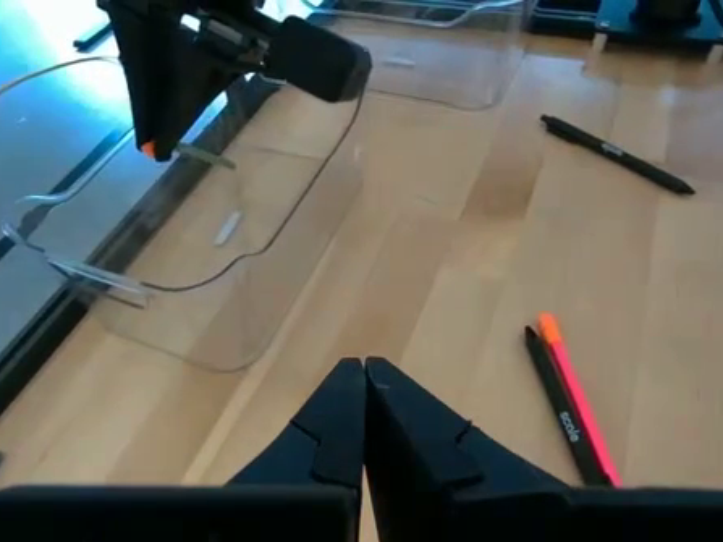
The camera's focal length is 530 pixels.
Distance of the red pen from the gripper fingertips? No need to be exact.

0.28 m.

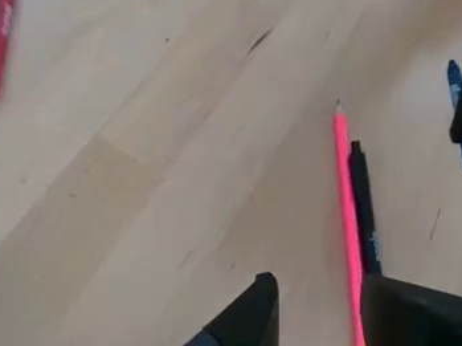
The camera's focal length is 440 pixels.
Distance of the black pen near (359, 170) from the gripper fingertips? No need to be exact.

0.19 m.

